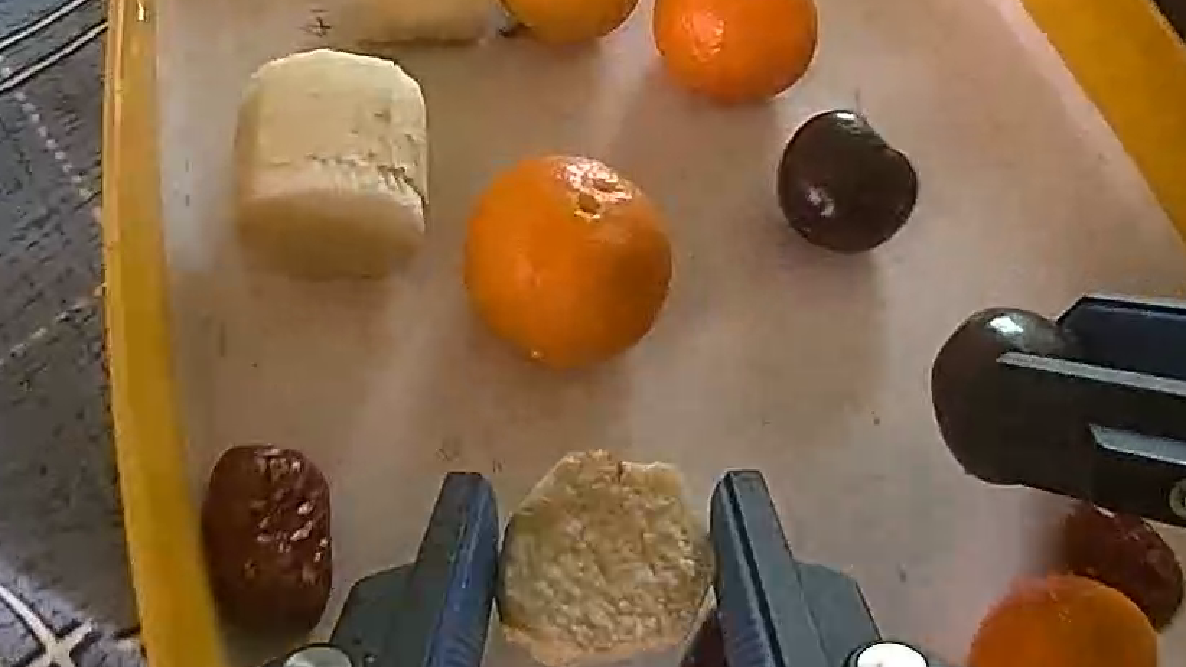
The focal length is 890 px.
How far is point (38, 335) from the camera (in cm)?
15.2
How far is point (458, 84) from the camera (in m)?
0.193
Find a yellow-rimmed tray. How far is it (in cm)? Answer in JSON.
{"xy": [1078, 158], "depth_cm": 21.2}
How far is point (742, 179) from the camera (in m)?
0.191
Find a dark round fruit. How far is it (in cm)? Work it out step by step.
Location: (844, 189)
Edges: (791, 139), (895, 233)
Size in the image = sqrt((895 - 791)**2 + (233 - 139)**2) = 140 px
Real size ~ 2.9 cm
Depth = focal length * real size / size in the image = 890 * 2.9 / 140 = 18.4 cm
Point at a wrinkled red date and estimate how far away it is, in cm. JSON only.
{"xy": [267, 568], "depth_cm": 12.2}
